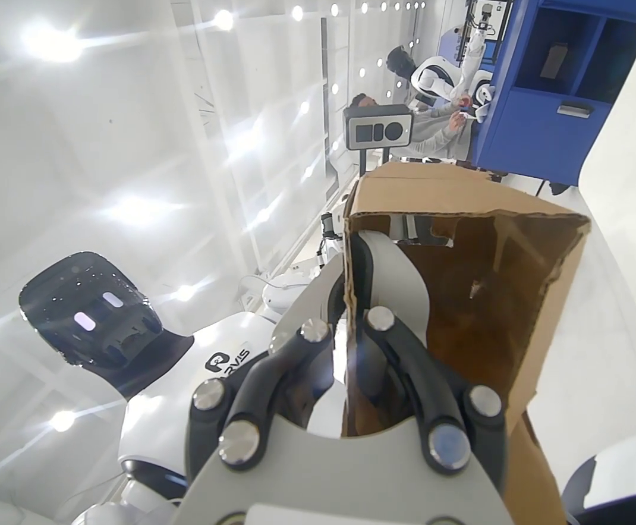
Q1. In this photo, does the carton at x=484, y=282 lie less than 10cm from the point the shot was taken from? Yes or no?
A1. no

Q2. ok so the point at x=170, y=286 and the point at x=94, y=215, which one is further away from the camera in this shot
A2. the point at x=170, y=286

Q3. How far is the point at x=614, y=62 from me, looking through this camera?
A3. ~75.7cm

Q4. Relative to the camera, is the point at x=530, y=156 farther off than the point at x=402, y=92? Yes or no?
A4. no

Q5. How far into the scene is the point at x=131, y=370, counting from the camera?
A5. ~48.6cm

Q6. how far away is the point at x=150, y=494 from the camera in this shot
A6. ~38.6cm

